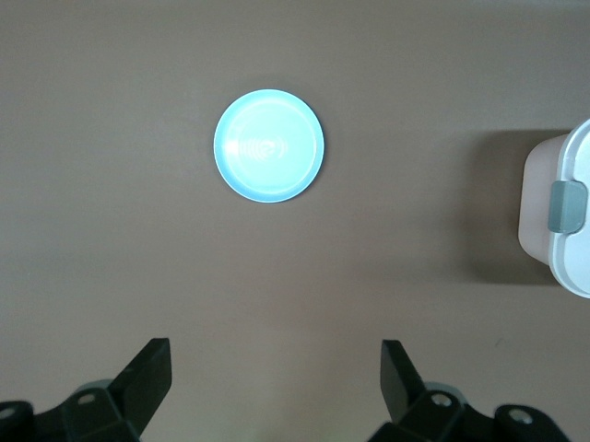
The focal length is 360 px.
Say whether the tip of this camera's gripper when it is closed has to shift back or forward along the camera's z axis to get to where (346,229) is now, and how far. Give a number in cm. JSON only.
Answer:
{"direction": "forward", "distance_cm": 45.6}

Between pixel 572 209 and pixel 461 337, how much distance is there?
0.30 metres

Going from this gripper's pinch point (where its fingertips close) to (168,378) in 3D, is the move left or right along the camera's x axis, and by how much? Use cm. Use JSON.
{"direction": "left", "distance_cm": 4.5}

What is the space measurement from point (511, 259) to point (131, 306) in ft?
2.26

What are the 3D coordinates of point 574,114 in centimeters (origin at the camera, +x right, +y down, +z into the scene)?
(44.1, -17.6, 56.5)

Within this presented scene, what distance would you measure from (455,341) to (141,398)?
62.6 cm

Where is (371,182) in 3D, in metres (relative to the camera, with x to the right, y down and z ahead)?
(0.124, -0.072, 0.606)

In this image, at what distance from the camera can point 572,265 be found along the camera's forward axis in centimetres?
44.8

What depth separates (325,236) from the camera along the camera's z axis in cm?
62.4

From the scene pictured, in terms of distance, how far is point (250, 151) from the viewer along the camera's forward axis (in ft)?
1.99

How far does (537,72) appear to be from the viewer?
22.07 inches

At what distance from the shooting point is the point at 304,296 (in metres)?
0.64

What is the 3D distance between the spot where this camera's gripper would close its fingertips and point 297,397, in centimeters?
57.1

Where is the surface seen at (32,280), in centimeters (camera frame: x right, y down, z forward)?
(-51.0, 10.7, 68.0)

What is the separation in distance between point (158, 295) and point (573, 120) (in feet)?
2.52

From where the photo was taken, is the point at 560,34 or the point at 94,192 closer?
the point at 560,34

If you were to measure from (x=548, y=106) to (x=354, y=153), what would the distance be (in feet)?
1.04

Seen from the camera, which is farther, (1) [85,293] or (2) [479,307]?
(1) [85,293]

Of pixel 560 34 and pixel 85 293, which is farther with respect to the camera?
pixel 85 293

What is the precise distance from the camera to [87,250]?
663 mm

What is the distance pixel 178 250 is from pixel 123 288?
0.435 feet

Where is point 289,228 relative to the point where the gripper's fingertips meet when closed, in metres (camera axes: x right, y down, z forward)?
(-0.005, -0.056, 0.463)

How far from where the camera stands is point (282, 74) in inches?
23.33

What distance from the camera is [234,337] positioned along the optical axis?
0.66 m

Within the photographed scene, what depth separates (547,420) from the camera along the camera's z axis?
95mm
